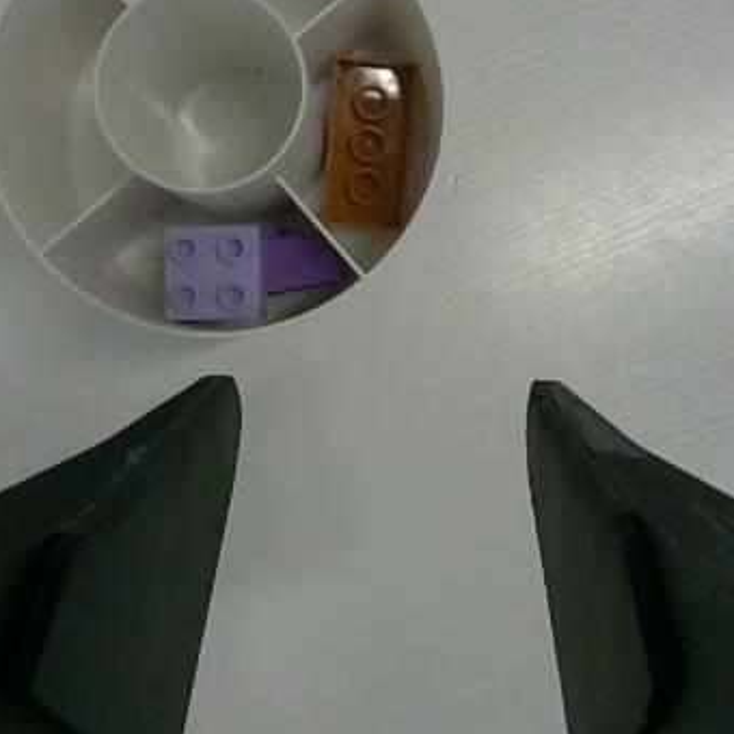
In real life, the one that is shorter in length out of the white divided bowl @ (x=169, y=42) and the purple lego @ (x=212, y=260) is the purple lego.
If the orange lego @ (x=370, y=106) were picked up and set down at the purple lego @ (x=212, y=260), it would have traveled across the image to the left.
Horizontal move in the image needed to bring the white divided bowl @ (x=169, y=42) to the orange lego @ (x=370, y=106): right.
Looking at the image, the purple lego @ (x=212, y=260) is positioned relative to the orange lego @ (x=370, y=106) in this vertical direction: down.
